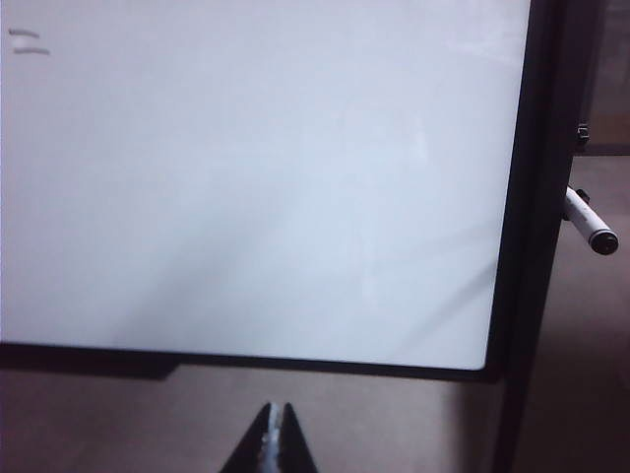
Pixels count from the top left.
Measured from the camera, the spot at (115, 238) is 0.429m away.
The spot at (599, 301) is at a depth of 1.646m.
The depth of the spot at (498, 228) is 0.367m.
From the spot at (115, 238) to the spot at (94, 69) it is 0.153m.
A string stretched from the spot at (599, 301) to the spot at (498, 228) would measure 1.570m.
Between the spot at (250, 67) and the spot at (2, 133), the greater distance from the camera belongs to the spot at (2, 133).
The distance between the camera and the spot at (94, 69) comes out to 0.360m.
